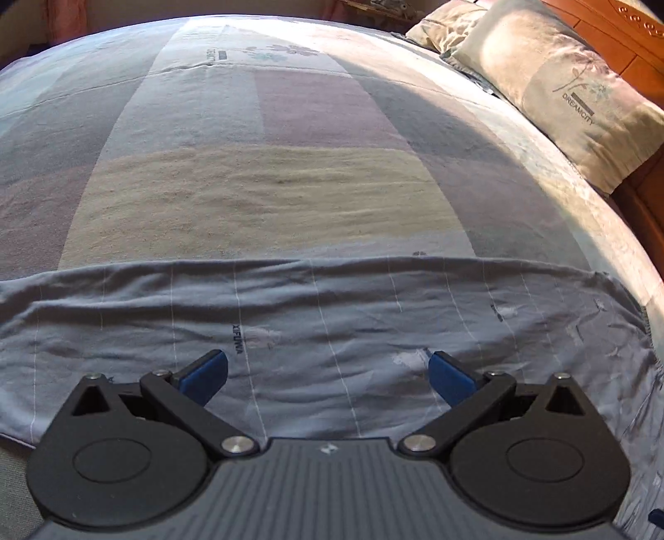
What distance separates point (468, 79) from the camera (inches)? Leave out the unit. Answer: 29
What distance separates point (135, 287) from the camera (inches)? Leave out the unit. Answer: 7
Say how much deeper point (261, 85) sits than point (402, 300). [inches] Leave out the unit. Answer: 6
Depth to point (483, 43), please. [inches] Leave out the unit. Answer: 25
